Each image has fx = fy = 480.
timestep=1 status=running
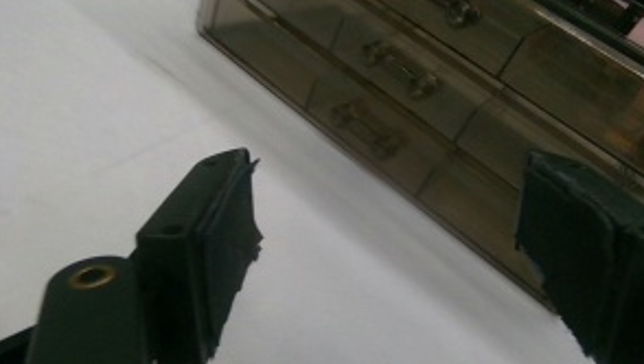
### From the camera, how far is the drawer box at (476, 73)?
Approx. 18.7 centimeters

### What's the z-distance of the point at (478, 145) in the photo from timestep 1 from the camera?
Approx. 19.9 centimeters

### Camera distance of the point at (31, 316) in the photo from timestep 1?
Approx. 13.5 centimeters

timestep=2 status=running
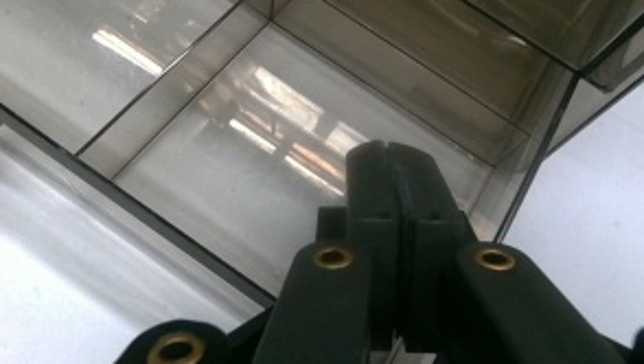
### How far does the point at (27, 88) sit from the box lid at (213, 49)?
Approx. 4.4 centimeters

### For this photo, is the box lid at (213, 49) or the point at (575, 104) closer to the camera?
The point at (575, 104)

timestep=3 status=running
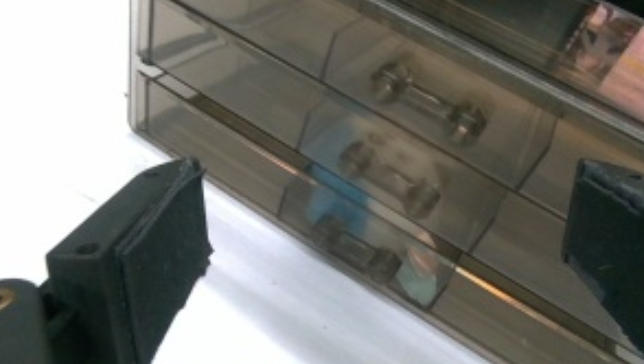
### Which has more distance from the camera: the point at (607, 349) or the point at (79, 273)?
The point at (607, 349)

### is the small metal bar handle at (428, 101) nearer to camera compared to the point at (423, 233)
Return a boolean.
True

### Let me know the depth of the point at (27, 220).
Approx. 17.4 centimeters

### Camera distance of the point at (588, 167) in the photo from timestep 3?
Approx. 9.1 centimeters

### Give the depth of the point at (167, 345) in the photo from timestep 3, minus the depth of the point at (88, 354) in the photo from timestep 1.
10.1 centimeters

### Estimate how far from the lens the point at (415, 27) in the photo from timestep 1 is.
Approx. 19.3 centimeters

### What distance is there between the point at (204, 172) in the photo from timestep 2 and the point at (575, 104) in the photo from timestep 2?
Approx. 8.5 centimeters

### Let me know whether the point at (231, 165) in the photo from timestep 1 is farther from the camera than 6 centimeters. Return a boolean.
True

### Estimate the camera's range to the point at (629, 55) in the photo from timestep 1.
Approx. 15.6 centimeters

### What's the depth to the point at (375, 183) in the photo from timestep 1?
Approx. 22.8 centimeters

